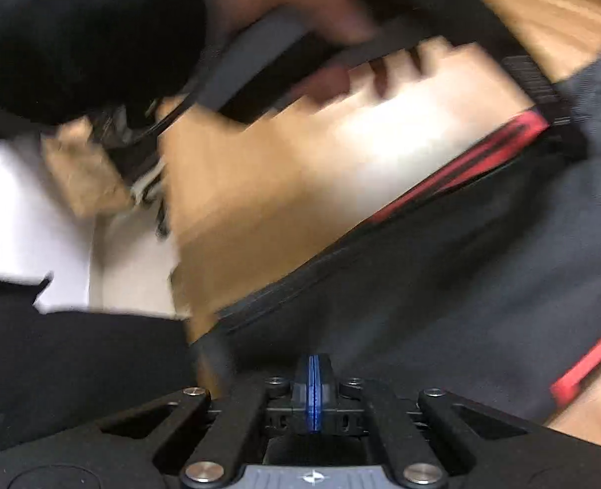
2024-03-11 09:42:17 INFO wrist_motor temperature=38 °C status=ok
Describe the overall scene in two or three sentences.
A black gripper with silver screws reaches in from the bottom of the view toward a dark fabric item with red parts, which lies on a light wood-coloured surface. A blurry hand in a dark sleeve holds a black object near the top. On the left, a brown item and some dark, cord-like things can be seen past the edge of the surface.
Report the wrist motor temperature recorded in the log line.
The wrist motor temperature recorded is 38 °C.
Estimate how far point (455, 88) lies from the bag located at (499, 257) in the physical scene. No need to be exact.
About 14cm.
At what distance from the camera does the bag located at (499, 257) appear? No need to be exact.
About 15cm.
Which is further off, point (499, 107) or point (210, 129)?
Point (210, 129).
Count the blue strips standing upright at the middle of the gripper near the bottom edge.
One blue strip
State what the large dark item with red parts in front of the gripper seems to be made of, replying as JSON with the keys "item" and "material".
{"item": "large dark item with red parts", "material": "fabric"}
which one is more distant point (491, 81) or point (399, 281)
Point (491, 81).
